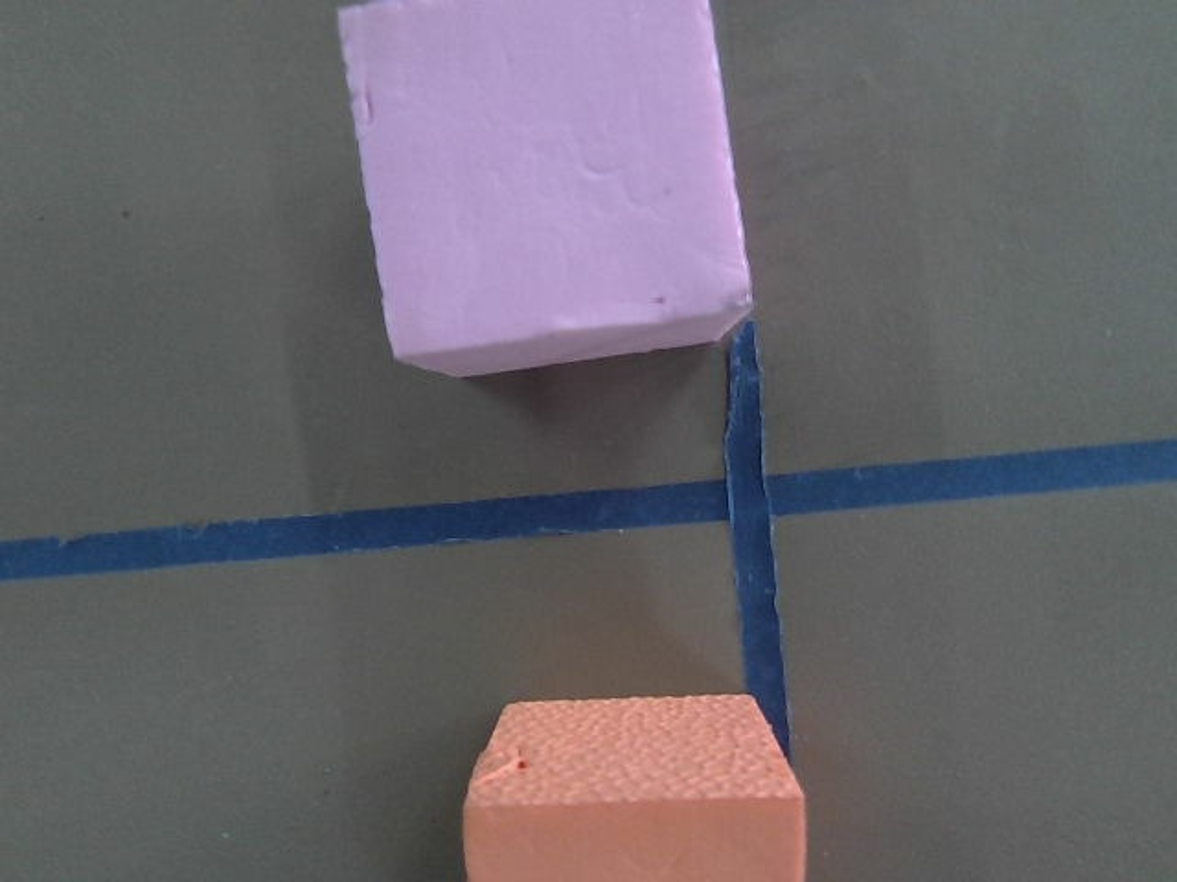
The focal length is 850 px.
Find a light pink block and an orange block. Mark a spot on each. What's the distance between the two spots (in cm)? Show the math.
Light pink block: at (545, 155), depth ≈ 14.4 cm
Orange block: at (615, 789), depth ≈ 14.4 cm
Difference across the image ≈ 10.8 cm
Depth difference = 14.4 - 14.4 = 0.0 cm
Distance = √(difference across the image² + depth difference²) = √(10.8² + 0.0²) = 10.8 cm
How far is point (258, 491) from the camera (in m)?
0.21
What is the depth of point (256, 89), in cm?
20.5
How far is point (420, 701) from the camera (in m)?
0.21
